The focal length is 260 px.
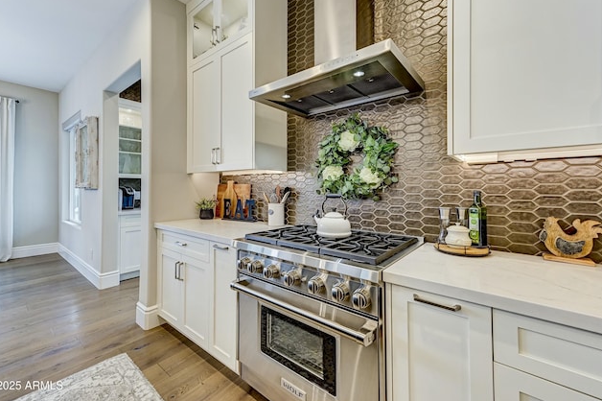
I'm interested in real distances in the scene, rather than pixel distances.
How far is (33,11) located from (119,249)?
8.92 ft

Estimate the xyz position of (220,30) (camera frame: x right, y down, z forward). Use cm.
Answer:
(-67, -143, 220)

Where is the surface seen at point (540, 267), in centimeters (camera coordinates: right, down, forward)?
(97, 27, 107)

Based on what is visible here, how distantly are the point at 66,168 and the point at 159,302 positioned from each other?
4.10 metres

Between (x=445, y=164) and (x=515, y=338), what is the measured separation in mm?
954

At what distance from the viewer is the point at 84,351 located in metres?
2.04

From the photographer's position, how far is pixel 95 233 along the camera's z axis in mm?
3464

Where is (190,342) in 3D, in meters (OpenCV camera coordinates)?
(-0.90, 1.16, 2.15)

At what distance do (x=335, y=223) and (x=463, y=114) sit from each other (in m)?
0.82

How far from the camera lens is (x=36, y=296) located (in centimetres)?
304

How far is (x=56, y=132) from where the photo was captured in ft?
16.2

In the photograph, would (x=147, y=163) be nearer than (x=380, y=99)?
No

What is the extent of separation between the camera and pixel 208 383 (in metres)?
1.71

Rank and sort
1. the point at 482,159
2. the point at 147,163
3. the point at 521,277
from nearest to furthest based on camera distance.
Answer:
the point at 521,277 → the point at 482,159 → the point at 147,163

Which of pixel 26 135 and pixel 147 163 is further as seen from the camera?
pixel 26 135

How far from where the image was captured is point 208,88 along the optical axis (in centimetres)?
232

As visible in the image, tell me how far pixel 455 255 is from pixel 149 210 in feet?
7.69

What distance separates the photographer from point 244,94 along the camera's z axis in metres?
2.01

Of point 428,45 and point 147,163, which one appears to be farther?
point 147,163

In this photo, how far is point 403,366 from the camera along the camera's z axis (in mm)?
1018

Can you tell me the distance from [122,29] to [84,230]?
2.76m

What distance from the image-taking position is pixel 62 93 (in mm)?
4776

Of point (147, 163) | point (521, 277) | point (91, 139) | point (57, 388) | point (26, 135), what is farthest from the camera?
point (26, 135)
